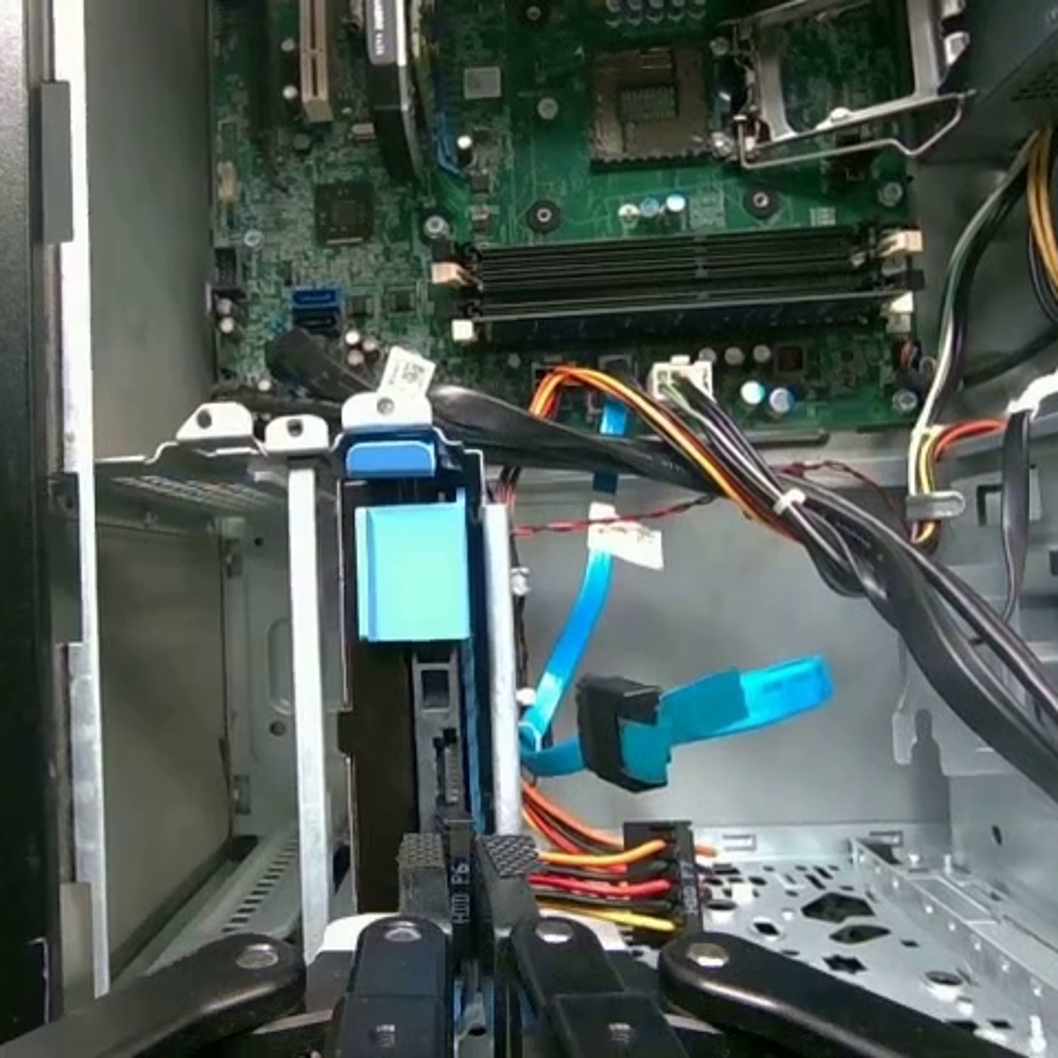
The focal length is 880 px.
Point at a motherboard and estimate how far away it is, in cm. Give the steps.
Pixel: (503, 188)
Edges: (214, 216), (909, 216)
Size in the image = 909 − 214 = 695 px
Physical size ≈ 24.3 cm
Depth = focal length × physical size ÷ size in the image = 880 × 24.3 ÷ 695 = 30.8 cm
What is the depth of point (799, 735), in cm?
31.1
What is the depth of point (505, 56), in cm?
31.3
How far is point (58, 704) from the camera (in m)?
0.162
